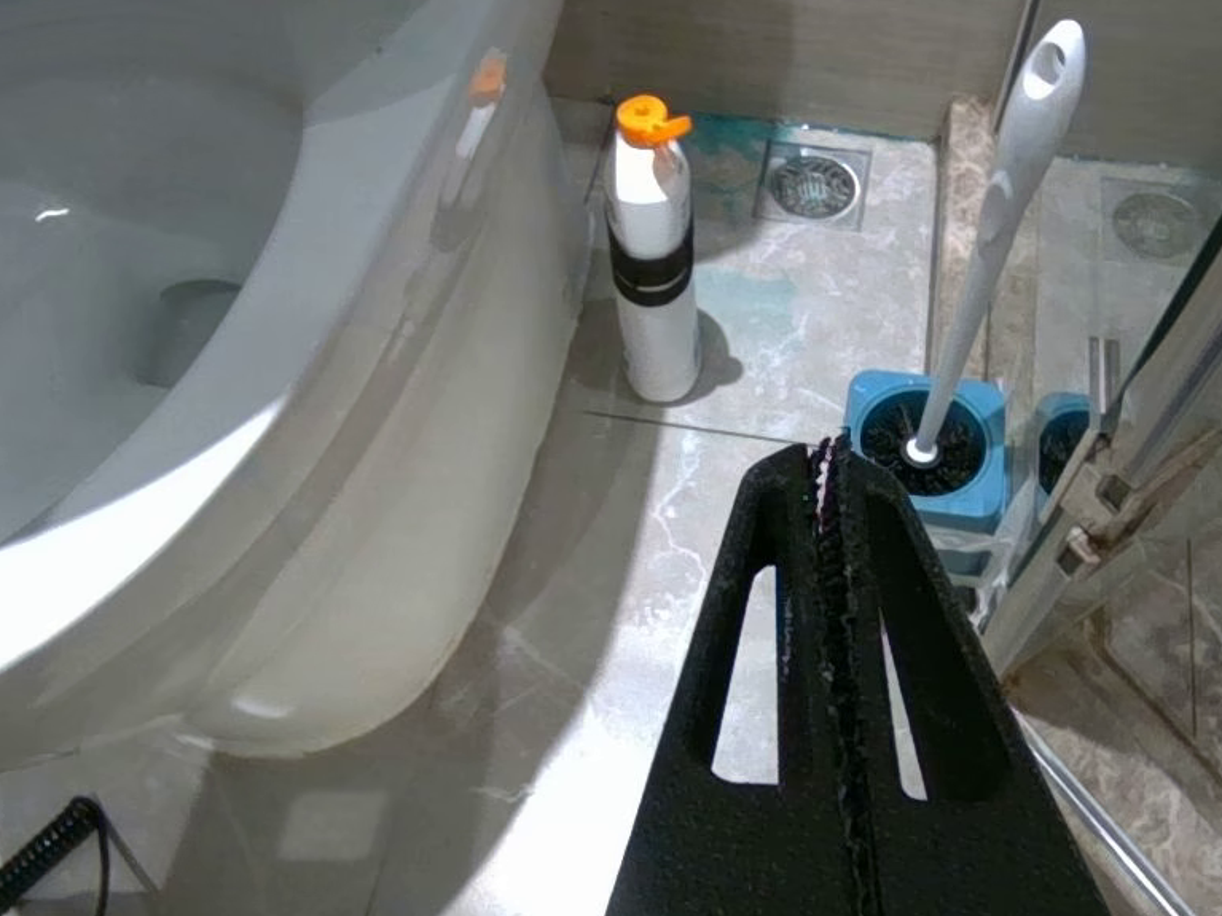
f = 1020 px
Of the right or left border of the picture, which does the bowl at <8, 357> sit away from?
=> Right
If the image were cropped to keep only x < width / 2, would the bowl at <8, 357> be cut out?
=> No
